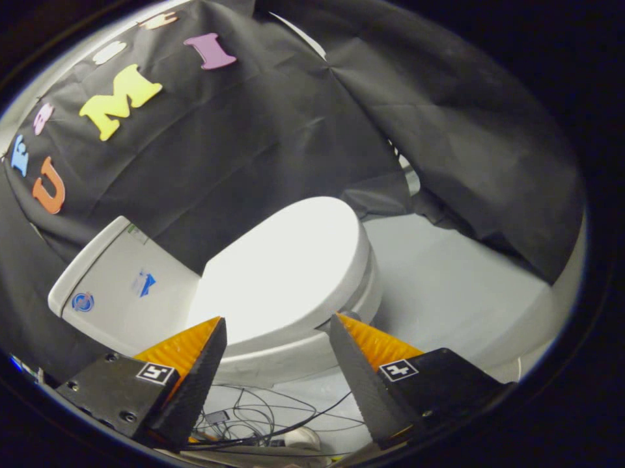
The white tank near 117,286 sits 299 mm from the camera.
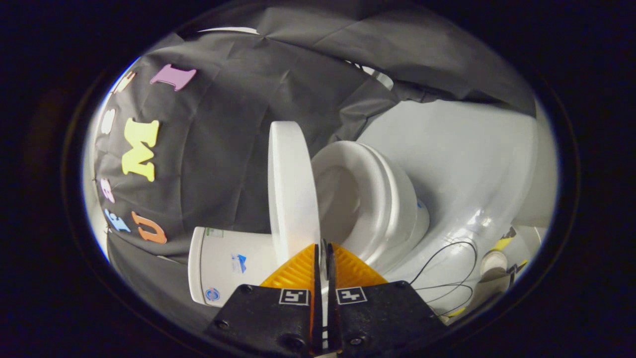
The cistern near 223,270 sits 341 mm from the camera.
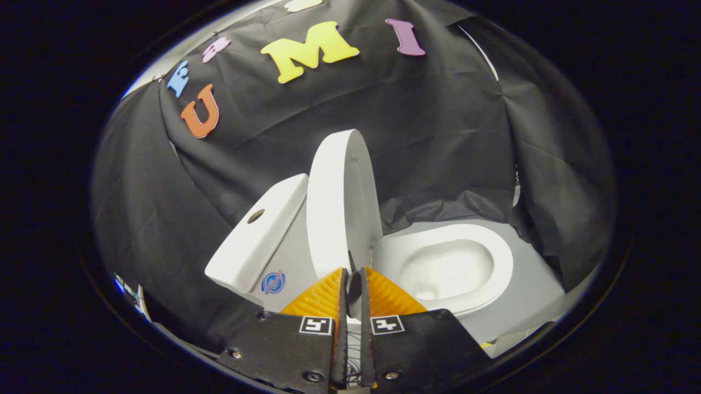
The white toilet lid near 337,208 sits 142 mm from the camera.
